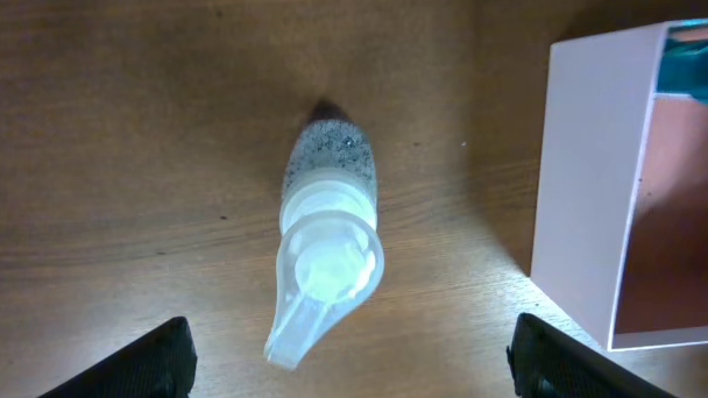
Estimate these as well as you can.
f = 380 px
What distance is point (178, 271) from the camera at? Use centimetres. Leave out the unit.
29.7
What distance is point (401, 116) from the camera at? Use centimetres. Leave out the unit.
27.6
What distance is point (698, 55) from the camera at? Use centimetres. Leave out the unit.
17.7
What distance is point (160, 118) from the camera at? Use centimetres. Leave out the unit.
26.5
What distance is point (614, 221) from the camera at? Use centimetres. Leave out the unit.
21.8
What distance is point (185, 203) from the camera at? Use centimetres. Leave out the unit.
28.2
